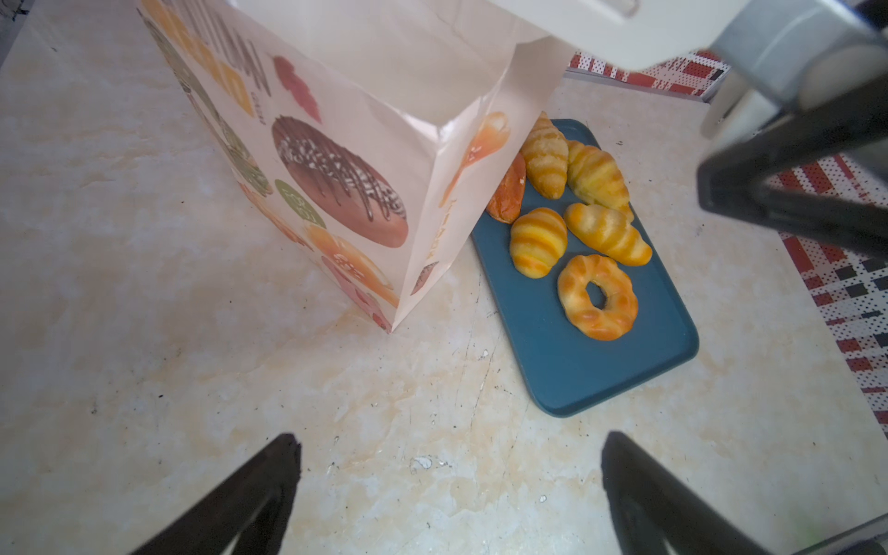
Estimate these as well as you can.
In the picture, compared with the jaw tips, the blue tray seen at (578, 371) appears higher.
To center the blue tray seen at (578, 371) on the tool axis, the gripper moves 153 mm right and 173 mm down.
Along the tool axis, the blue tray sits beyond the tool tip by 217 mm.
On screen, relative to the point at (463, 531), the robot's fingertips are higher.
